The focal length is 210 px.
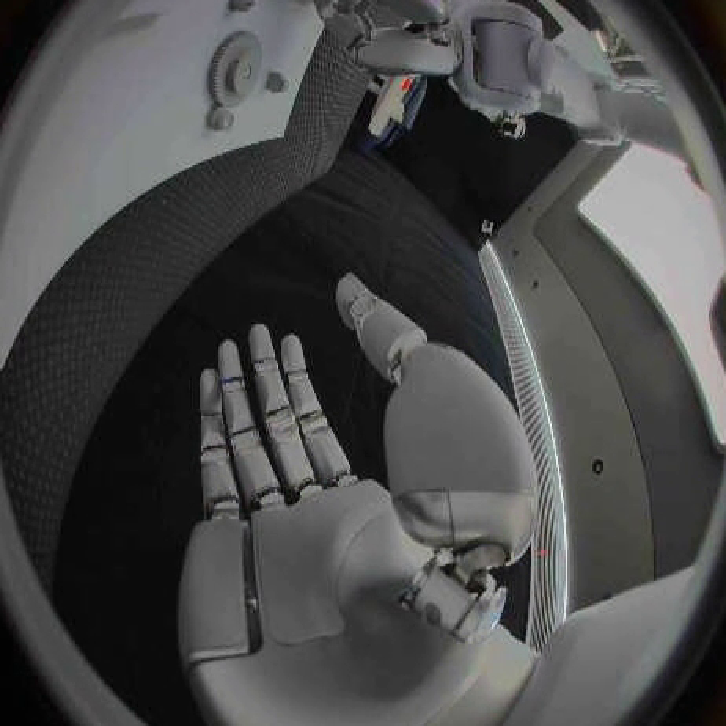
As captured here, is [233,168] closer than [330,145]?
Yes

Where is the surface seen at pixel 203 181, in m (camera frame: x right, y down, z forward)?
(-0.171, -0.157, 0.156)

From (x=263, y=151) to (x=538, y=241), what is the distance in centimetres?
263.8

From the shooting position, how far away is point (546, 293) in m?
1.480

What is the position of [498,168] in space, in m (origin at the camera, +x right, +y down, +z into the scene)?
(1.680, -1.899, 1.877)

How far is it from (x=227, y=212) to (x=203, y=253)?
0.057 meters

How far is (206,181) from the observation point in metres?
0.161

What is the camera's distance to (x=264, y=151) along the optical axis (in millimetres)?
229

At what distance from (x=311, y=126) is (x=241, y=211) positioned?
0.650 ft

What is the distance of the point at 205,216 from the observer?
0.625 feet

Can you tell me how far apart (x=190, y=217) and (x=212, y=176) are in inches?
1.75

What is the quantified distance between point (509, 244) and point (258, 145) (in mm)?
2832

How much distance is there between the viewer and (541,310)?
1489 millimetres

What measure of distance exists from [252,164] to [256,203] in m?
0.085

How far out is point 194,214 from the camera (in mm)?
171

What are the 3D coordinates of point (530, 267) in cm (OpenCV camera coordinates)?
(173.2, -78.1, 171.6)

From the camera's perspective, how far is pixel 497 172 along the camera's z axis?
190.5 centimetres

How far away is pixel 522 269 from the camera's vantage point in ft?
5.915

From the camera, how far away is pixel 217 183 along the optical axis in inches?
7.09

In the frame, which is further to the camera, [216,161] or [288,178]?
[288,178]

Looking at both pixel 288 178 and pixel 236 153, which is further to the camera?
pixel 288 178
